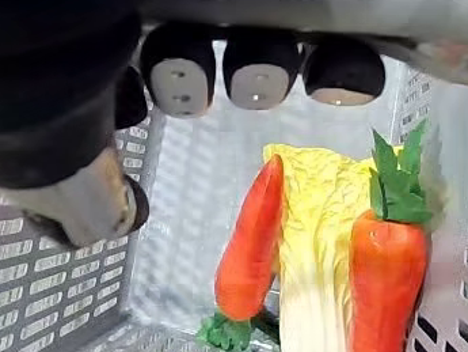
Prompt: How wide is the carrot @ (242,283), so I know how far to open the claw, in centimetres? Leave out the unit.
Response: 2.8

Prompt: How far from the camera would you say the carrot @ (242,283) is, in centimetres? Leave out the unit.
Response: 26.7

